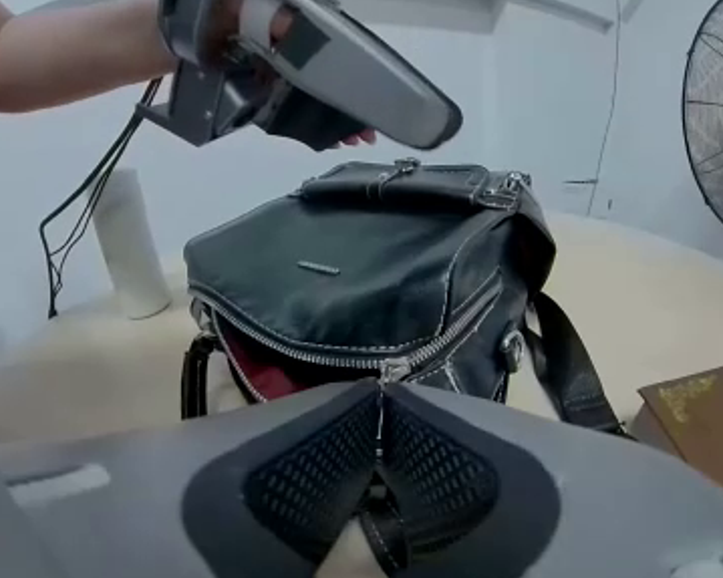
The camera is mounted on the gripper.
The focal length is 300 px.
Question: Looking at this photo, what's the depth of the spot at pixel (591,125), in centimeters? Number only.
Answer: 99.2

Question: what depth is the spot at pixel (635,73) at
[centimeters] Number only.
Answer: 78.7

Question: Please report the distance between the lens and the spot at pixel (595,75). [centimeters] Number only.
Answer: 88.5

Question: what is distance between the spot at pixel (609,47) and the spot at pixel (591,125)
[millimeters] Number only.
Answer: 397

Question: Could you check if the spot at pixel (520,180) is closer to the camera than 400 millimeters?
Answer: Yes

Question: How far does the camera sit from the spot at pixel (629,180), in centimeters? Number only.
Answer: 98.8

